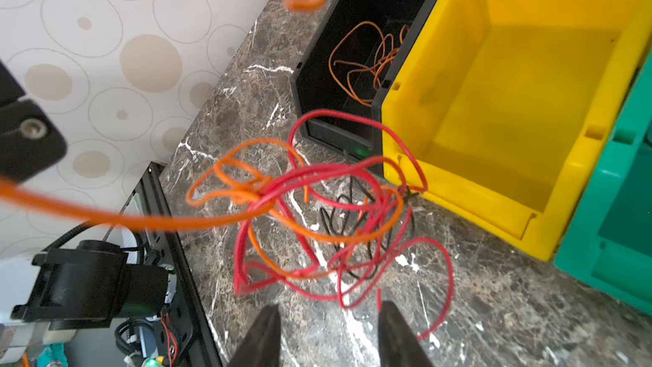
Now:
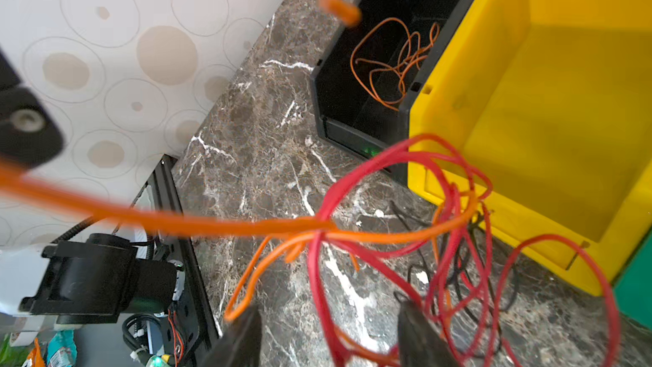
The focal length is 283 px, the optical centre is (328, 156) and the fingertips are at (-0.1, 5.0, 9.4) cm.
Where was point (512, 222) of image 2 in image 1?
[477, 202]
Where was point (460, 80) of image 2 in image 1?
[426, 77]
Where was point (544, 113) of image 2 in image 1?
[502, 104]
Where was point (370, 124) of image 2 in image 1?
[350, 121]
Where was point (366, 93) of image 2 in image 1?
[344, 92]
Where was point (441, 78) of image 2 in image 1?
[408, 75]
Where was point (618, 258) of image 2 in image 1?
[559, 225]
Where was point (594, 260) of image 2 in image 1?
[542, 229]
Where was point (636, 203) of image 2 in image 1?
[568, 175]
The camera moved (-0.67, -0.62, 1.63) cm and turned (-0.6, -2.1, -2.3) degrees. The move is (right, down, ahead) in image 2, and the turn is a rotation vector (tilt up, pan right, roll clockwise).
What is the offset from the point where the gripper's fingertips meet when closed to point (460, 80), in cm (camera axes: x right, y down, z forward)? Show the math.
In image 1: (426, 77)
Lens distortion: small
With the camera's turn undone = (426, 77) rotated by (0.6, 2.1, 2.3) degrees = (441, 77)
Parallax in x = 441 - 460 = -19 px
Pixels from centre = 441 - 328 = 113 px
Depth = (focal length · move right - pixels from centre · move ahead) / parallax = (283 · (-0.67) - 113 · 1.63) / (-19) = (-189.61 - 184.19) / (-19) = -373.8 / (-19) = 19.7 cm
Right of the camera ≈ 9.1 cm
Down from the camera ≈ -4.9 cm
Offset = (right, down, depth) - fingertips = (9.1, -4.9, 19.7) - (-0.1, 5.0, 9.4) = (9.2, -9.9, 10.3) cm
Would the fingertips close on that exact spot? no
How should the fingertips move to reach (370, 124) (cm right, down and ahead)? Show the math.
In image 1: (350, 121)
Lens distortion: small
With the camera's turn undone = (350, 121) rotated by (0.6, 2.1, 2.3) degrees = (362, 119)
Parallax in x = 362 - 370 = -8 px, too small to triangulate
Estimated depth ≈ 30.8 cm
Right of the camera ≈ 4.5 cm
Down from the camera ≈ -3.2 cm
Offset = (right, down, depth) - fingertips = (4.5, -3.2, 30.8) - (-0.1, 5.0, 9.4) = (4.6, -8.2, 21.4) cm
Would the fingertips close on that exact spot? no
